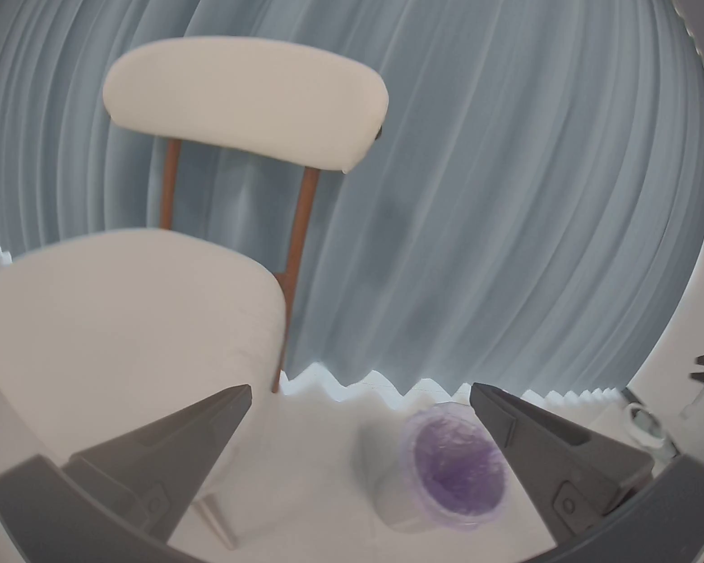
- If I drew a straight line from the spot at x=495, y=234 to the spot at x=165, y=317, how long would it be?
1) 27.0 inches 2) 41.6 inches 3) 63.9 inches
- 1
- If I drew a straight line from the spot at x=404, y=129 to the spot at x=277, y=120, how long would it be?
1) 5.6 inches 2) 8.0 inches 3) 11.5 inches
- 3
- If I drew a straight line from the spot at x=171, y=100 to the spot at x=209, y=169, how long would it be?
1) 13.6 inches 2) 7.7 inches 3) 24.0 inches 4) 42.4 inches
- 2
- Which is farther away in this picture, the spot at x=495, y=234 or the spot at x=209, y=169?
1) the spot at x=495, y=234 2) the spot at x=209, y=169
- 1
